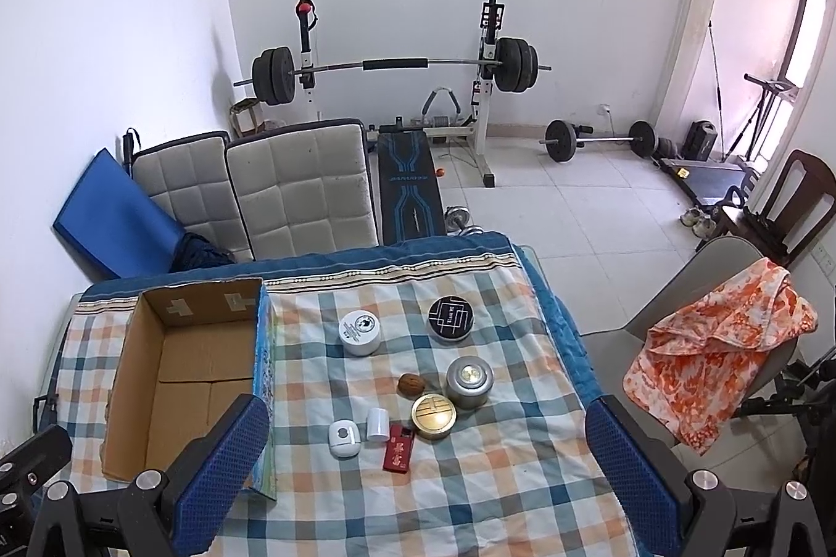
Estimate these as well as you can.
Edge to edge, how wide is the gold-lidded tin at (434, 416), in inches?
2.6 inches.

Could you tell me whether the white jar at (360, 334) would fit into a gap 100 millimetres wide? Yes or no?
Yes.

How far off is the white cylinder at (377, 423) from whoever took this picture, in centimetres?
52.8 centimetres.

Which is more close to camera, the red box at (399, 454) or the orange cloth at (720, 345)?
The red box.

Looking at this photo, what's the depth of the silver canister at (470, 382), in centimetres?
54.7 centimetres.

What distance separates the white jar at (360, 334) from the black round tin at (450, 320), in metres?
0.152 metres.

